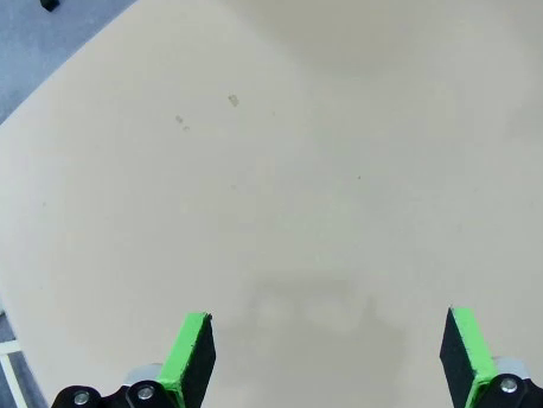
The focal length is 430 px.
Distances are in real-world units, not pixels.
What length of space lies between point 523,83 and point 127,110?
0.39 m

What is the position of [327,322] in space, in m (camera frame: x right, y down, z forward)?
(0.048, 0.100, 0.352)

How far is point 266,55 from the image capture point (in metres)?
0.39

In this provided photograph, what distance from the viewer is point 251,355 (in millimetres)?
365

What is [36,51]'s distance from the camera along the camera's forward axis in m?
1.63

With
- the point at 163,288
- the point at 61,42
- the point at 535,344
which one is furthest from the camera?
the point at 61,42

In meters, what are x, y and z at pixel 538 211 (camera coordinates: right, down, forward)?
(0.227, 0.009, 0.316)

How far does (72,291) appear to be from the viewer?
42.0cm

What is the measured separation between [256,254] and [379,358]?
0.14m

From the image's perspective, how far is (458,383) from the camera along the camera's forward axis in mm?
116

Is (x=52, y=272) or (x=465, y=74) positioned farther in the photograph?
(x=52, y=272)

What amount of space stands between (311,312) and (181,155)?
189 mm

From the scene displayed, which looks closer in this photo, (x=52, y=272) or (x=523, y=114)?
(x=523, y=114)

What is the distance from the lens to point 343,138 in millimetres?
366

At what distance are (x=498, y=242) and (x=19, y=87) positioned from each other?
1.92 m

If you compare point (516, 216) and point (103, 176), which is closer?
point (516, 216)

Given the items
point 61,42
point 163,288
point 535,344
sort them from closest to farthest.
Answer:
point 535,344 < point 163,288 < point 61,42

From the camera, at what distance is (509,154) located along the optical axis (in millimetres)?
327

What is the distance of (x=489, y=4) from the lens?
1.123ft

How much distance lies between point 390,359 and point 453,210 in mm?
134

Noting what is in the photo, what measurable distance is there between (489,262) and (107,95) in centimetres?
41.3

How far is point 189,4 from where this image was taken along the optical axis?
16.68 inches

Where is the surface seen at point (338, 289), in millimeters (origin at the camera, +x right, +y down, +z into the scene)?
(56, 72, 353)
